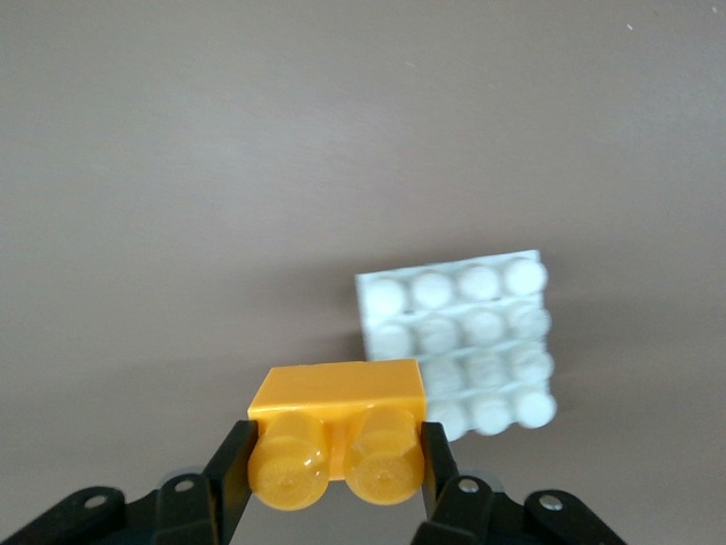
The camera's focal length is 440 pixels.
how far away is point <104, 329> from the camera in this shot
[centimetres] Return JSON.
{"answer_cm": 30.7}
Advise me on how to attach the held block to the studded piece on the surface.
Keep a firm grip on the block, line its open underside up with the studs, and press straight down gently until it seats.
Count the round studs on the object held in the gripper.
There are two round studs on the held object.
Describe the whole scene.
A black two-fingered gripper is holding a yellow toy block with two studs above a plain grey surface. Just beyond it on the surface is a pale, whitish-blue square piece covered in rows of round studs. The rest of the surface is mostly empty apart from soft shadows and a few tiny specks.
